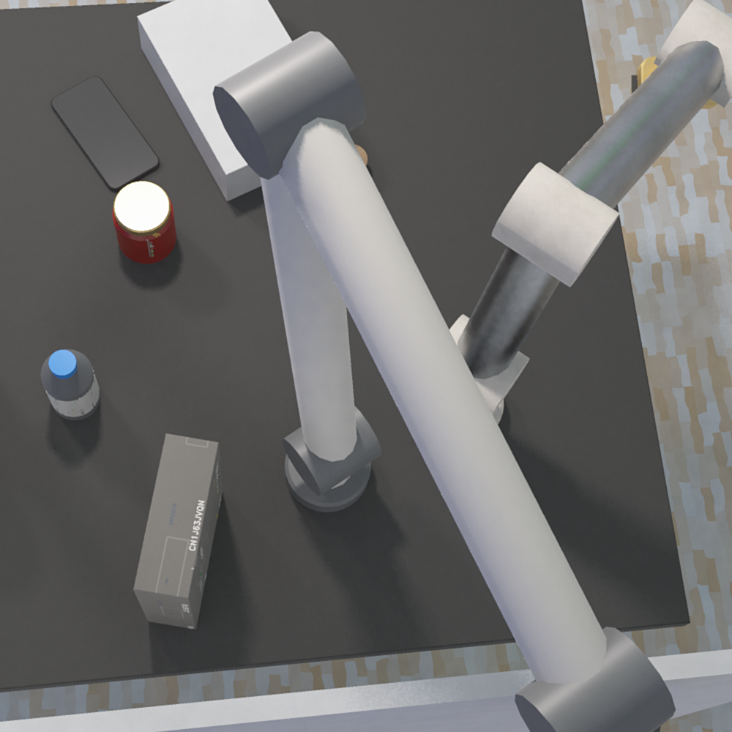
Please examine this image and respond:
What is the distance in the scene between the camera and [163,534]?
1437mm

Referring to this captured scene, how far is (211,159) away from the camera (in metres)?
1.764

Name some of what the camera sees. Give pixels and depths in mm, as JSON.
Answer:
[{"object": "bottle", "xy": [70, 384], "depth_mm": 1598}, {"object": "phone", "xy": [105, 133], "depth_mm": 1806}]

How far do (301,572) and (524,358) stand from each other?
14.37 inches

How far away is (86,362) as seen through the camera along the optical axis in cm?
161.6

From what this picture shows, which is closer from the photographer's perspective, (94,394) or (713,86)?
(713,86)

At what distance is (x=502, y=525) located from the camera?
99.1cm

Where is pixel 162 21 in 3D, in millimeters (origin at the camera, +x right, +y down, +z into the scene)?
(-257, -434, 1786)

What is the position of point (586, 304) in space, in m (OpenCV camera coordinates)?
(0.279, -0.078, 1.793)

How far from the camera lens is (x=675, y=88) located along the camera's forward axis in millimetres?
1426

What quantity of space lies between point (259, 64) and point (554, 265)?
0.408 m

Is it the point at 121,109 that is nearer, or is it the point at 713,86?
the point at 713,86

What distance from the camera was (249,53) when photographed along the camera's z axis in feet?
5.843

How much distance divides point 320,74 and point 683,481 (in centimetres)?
184.4

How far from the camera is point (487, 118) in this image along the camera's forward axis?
1.866 metres

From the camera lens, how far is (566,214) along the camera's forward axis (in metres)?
1.299

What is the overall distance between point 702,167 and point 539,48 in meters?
1.096

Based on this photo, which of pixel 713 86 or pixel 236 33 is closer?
pixel 713 86
